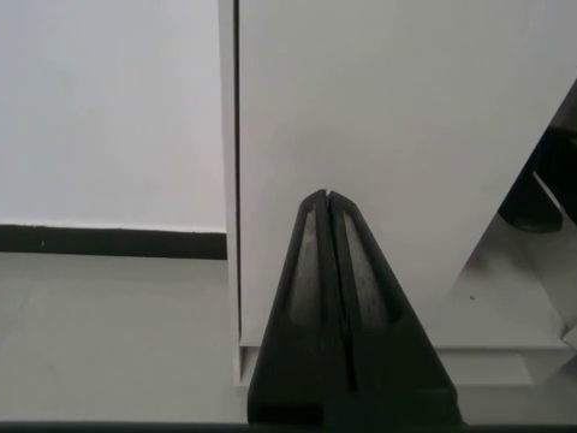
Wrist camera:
[request] Taking depth into account, what's the distance between the closed door at 393,122 and the spot at pixel 52,389? Report lengths in cm. Round it. Answer in JSON.
[reply] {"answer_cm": 60}
[request] Depth of the spot at pixel 4,271 from the viewer? Report lengths in cm. Round it. Answer in JSON.
[reply] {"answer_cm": 70}
[request] How far is the closed door at 393,122 from me, looking through this camera? Report lengths in cm. Round it. Answer in JSON.
[reply] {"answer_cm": 28}
[request] If I'm looking through this camera, how far away is the spot at pixel 338,166? Report lengths in cm. Round it. Answer in JSON.
[reply] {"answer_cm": 30}
[request] What's nearer the camera in this picture, the spot at pixel 529,147 or the spot at pixel 52,389? Answer in JSON.
[reply] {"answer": "spot at pixel 529,147"}
[request] depth from camera for the spot at pixel 66,117
Report lengths in cm. Round it. Answer in JSON.
[reply] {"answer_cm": 56}
[request] Which is nearer to us in this shot, the spot at pixel 186,53 or the spot at pixel 161,308? Answer in JSON.
[reply] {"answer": "spot at pixel 186,53"}
